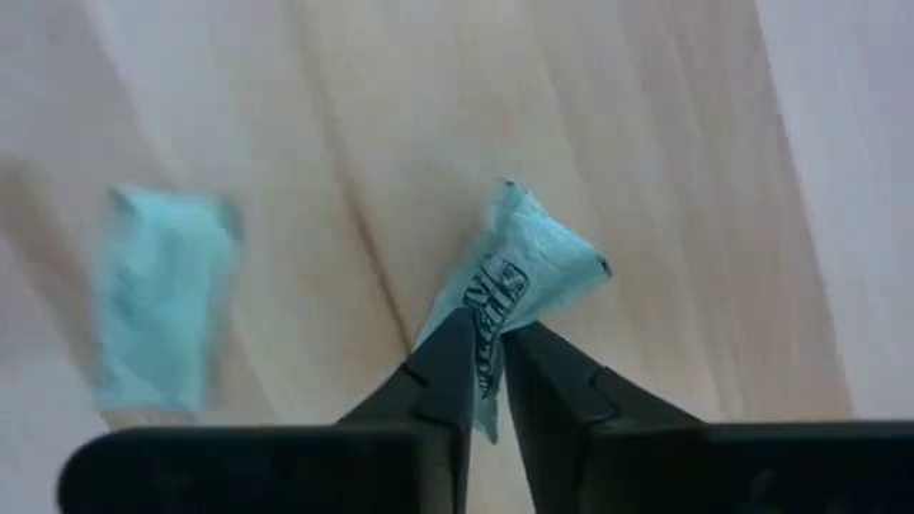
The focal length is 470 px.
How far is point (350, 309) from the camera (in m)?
0.110
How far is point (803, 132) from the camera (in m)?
0.096
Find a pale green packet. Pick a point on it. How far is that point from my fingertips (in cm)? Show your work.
Where the fingertips would meet: at (499, 333), depth ≈ 10.9 cm
Pale green packet: at (169, 256), depth ≈ 10.6 cm
Ahead = object depth - fingertip depth = 10.6 - 10.9 = -0.3 cm
Right of the fingertips ≈ -7.6 cm
Down from the fingertips ≈ -1.8 cm
Total distance = √(ahead² + right² + down²) = √((-0.3)² + (-7.6)² + (-1.8)²) = 7.8 cm
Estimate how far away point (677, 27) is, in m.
0.094
